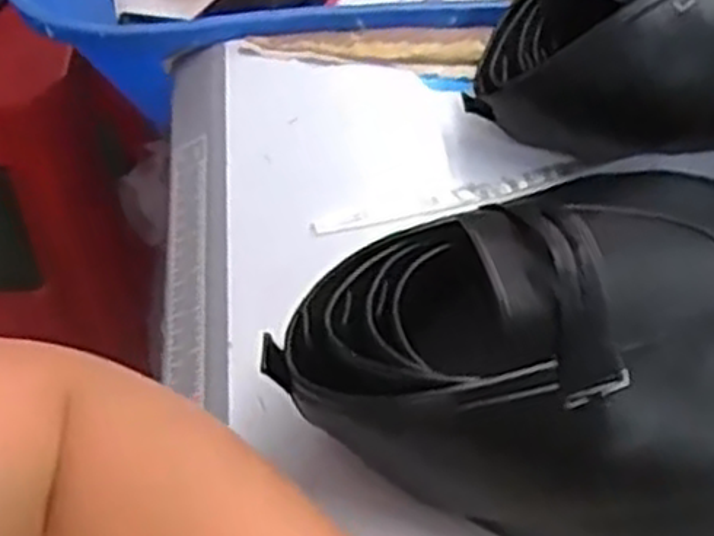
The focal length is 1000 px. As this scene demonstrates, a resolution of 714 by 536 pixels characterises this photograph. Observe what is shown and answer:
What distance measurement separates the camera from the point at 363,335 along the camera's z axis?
0.443 metres

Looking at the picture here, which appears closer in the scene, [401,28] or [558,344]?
[558,344]

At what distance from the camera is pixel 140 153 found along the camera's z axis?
113.0 cm

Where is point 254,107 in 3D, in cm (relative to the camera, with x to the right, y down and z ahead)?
(-6.5, -10.2, 62.6)

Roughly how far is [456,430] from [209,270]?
18.6 centimetres

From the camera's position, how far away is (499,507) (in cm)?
45.2

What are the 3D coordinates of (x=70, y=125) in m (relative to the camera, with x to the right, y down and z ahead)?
(-0.318, -0.157, 1.093)

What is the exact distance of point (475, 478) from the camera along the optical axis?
17.56 inches

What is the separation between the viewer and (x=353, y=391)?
17.05 inches

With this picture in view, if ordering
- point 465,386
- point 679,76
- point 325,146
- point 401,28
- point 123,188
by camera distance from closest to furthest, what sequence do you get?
point 465,386 → point 679,76 → point 325,146 → point 401,28 → point 123,188

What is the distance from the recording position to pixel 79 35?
0.656m

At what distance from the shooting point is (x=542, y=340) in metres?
0.430

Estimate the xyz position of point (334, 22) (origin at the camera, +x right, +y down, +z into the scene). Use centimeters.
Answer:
(-1.5, -16.8, 67.4)

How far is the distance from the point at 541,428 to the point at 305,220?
20.3 centimetres

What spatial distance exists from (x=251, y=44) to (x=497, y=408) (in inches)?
13.36

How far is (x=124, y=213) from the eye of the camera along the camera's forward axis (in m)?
1.161

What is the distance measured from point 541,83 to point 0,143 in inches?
27.87

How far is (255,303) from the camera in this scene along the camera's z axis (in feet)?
1.773

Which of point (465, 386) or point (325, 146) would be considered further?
point (325, 146)

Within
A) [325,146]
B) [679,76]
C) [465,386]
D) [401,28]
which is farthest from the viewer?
[401,28]

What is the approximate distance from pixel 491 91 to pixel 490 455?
0.236 metres

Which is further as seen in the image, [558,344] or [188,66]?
[188,66]

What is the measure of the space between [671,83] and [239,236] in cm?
25.3
